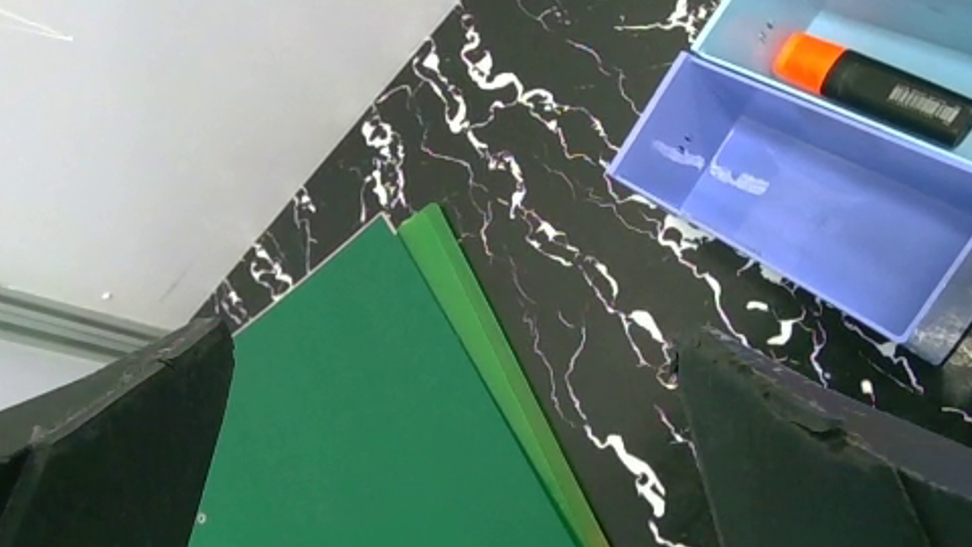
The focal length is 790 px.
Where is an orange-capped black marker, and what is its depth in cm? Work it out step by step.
Position in the image: (869, 86)
Endpoints: (780, 50), (971, 128)
Apparent size = √((971 - 780)² + (128 - 50)²) = 206 px
Real size ≈ 10.6 cm
Depth = focal length × real size / apparent size = 790 × 10.6 / 206 = 40.7 cm
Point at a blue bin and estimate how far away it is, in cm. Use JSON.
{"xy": [863, 215], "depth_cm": 39.7}
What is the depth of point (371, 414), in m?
0.532
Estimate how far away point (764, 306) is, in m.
0.419
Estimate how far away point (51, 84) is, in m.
0.552
